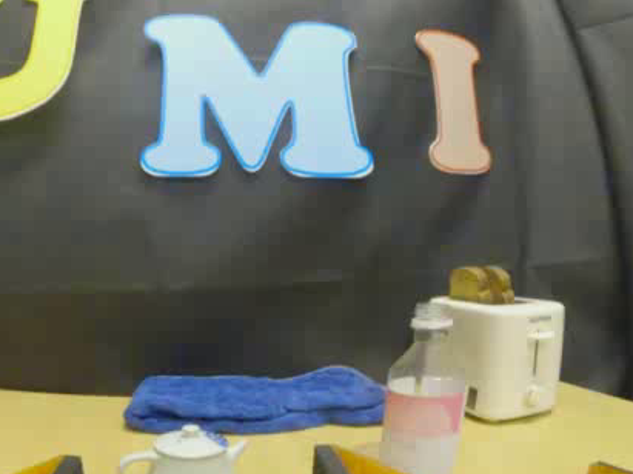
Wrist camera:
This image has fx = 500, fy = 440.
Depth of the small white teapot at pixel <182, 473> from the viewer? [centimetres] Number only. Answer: 34.8
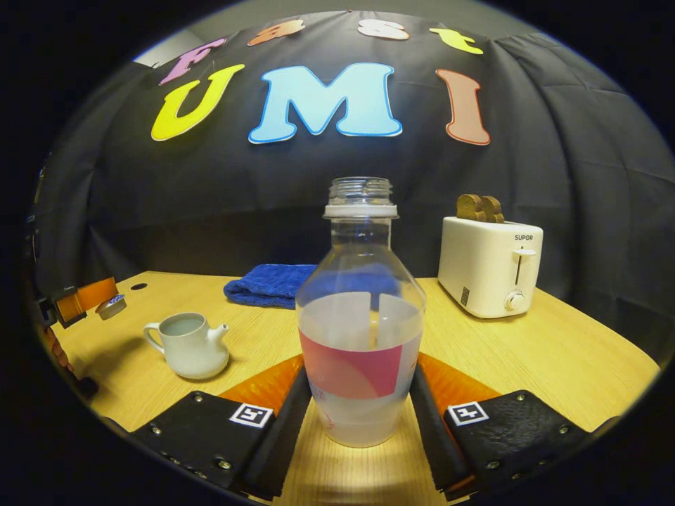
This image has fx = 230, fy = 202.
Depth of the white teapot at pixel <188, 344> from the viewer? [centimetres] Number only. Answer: 16.0
